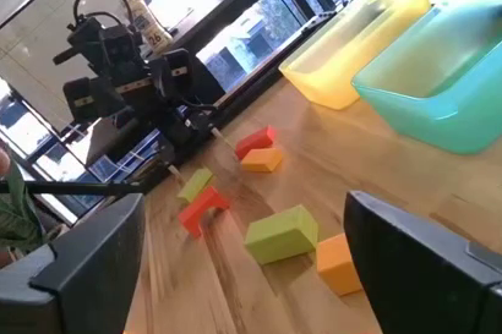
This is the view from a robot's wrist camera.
- Suppose the image were accidentally flipped horizontally. Would the red block at (209, 200) then show up to the right or left of the orange block at (338, 273)?
- Right.
- From the camera's view, which of right or left makes the statement 'the red block at (209, 200) lies to the ___ of the orange block at (338, 273)' true?
- Left.
- With x increasing rightward, is the step dx from the image centre to the teal bin at (479, 80) positive?
- Yes.
- Does `assert z(the red block at (209, 200)) >= z(the orange block at (338, 273))` pass, with z the distance along the camera's optical axis?
- Yes.
